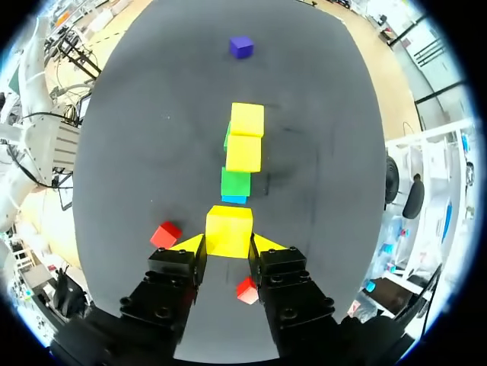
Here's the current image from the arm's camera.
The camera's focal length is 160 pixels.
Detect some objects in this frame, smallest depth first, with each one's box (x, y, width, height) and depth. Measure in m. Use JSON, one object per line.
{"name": "green cube", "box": [221, 167, 29, 30], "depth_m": 0.166}
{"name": "red cube", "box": [151, 222, 31, 27], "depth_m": 0.189}
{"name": "red cube", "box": [237, 277, 22, 27], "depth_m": 0.192}
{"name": "blue cube", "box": [221, 195, 26, 9], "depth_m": 0.195}
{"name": "purple cube", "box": [230, 36, 23, 23], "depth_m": 0.203}

